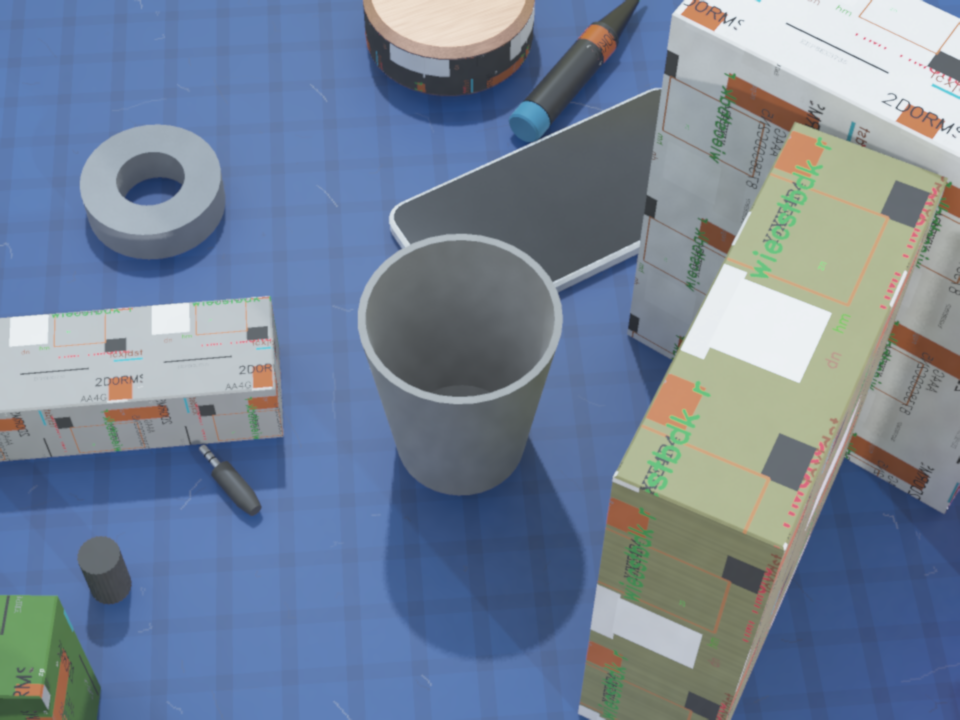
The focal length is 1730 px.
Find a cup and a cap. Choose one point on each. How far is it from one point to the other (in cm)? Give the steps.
Cup: pixel (460, 347), depth ≈ 74.4 cm
Cap: pixel (104, 570), depth ≈ 68.7 cm
Difference across the image ≈ 16.7 cm
Depth difference = 74.4 - 68.7 = 5.7 cm
Total distance = sqrt(difference across the image^2 + depth difference^2) = sqrt(16.7^2 + 5.7^2) = 17.6 cm
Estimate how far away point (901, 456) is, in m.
0.722
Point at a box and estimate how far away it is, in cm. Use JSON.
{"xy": [751, 430], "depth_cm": 52.9}
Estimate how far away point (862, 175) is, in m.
0.583
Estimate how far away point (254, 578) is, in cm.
71.7
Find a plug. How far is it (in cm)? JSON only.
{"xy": [232, 484], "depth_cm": 73.0}
